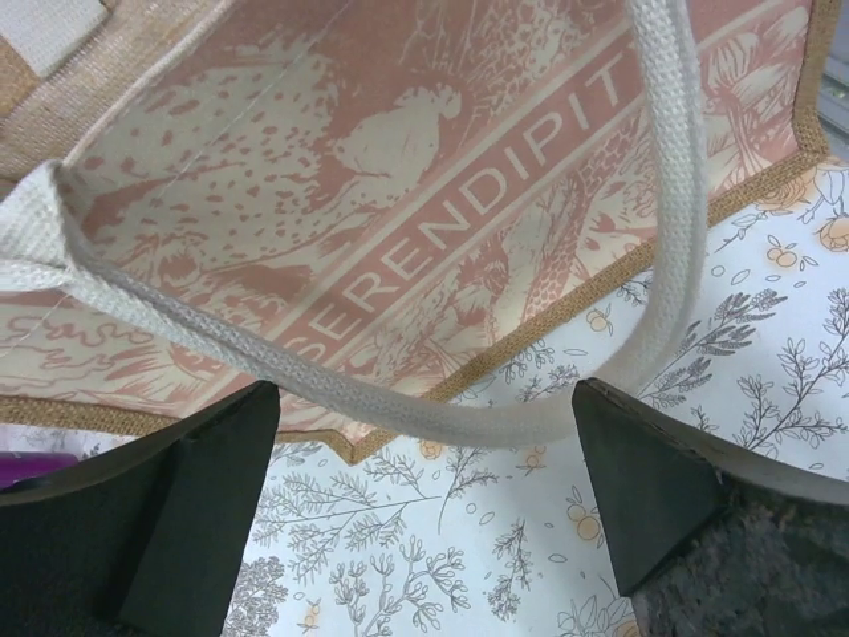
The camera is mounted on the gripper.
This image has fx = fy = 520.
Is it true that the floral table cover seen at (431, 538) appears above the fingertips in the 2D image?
No.

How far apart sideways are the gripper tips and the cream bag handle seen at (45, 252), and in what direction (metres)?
For the cream bag handle seen at (45, 252): 0.086 m left.

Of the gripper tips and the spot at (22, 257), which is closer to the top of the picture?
The spot at (22, 257) is closer to the top edge than the gripper tips.

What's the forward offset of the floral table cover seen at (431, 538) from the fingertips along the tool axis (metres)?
About 0.023 m along the axis.

